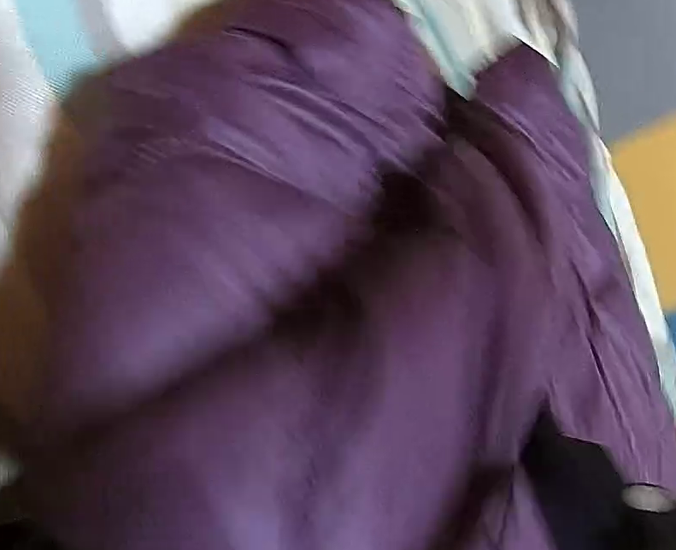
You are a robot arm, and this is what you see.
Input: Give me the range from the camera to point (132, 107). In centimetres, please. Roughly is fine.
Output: 10 cm
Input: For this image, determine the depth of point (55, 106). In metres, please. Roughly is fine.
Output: 0.10 m
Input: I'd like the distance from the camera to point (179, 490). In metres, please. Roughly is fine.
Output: 0.07 m
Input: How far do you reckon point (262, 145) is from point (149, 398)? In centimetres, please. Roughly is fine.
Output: 6 cm
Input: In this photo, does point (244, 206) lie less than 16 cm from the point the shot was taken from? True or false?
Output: True
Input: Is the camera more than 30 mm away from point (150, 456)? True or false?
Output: True
